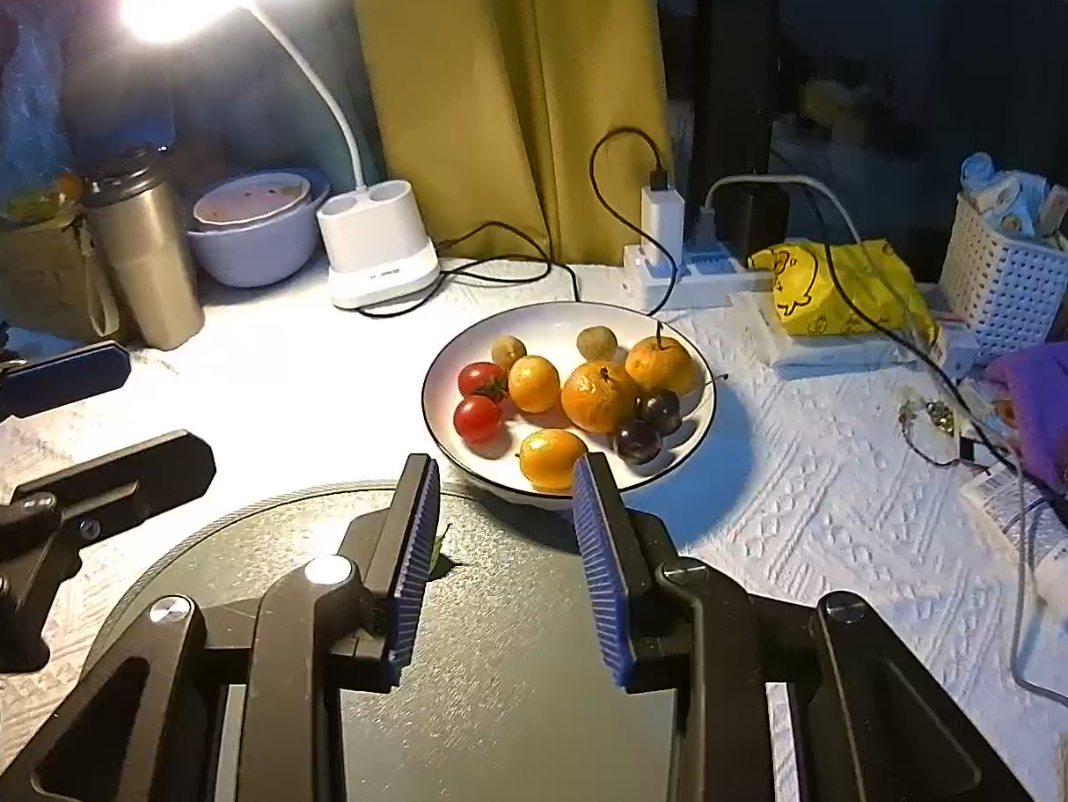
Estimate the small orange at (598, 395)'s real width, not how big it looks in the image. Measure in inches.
1.6 inches
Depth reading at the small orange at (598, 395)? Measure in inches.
11.7 inches
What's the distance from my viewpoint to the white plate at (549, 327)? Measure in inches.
15.3 inches
